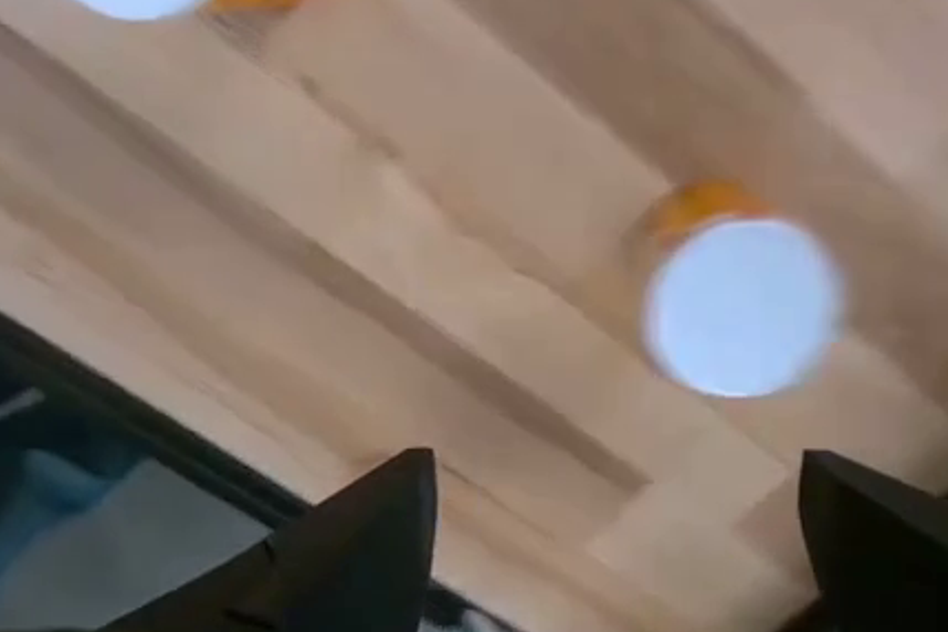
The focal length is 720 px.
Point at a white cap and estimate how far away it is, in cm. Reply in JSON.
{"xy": [748, 286], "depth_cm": 17.0}
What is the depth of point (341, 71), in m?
0.220
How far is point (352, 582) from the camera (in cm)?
7.3
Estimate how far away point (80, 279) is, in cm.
25.5
